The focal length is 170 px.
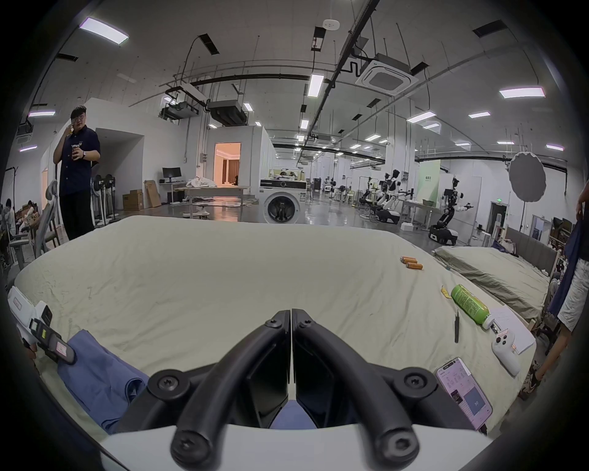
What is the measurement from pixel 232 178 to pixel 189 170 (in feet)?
6.307

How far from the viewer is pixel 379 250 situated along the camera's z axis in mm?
756

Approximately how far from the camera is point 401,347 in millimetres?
250

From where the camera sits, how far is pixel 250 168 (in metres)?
6.625

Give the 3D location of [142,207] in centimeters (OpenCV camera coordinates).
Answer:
(-475.1, -90.3, 402.0)

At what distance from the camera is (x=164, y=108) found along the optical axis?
3871mm

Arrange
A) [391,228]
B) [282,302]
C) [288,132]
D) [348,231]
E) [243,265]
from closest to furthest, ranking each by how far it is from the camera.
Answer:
[282,302]
[243,265]
[348,231]
[391,228]
[288,132]

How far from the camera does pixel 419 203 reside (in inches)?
161.02

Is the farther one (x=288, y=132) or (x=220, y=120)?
(x=288, y=132)

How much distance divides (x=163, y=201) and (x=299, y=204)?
557.6 centimetres

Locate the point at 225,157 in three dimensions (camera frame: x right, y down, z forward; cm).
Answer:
(-303.7, -344.9, 680.3)

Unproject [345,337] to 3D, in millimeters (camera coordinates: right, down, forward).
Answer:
(98, 195, 290)

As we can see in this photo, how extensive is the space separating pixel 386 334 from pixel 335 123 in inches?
363.96

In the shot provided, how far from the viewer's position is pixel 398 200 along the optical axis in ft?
15.215

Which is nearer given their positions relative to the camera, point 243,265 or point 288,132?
point 243,265

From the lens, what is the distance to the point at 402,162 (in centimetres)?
586.8

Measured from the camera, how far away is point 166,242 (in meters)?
0.641

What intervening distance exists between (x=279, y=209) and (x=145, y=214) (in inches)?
162.11

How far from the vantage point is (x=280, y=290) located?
1.417 feet

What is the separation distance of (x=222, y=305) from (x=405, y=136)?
8267 mm

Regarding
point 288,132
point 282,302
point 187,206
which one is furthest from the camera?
point 288,132

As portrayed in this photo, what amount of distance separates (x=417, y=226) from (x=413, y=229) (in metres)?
0.270

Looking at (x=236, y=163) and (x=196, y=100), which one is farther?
(x=236, y=163)
